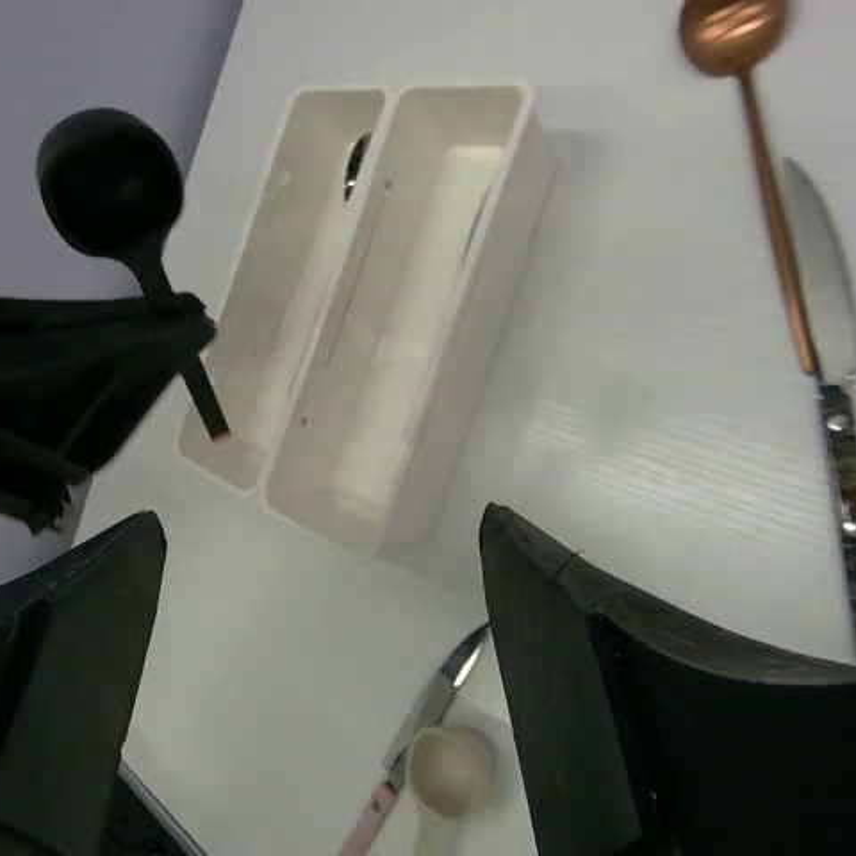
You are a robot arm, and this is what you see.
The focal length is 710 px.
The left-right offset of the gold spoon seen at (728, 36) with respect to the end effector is eight inches right.
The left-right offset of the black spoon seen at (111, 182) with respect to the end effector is three inches left.
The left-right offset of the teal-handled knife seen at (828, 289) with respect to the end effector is nine inches right.
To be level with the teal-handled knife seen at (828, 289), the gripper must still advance seven inches.
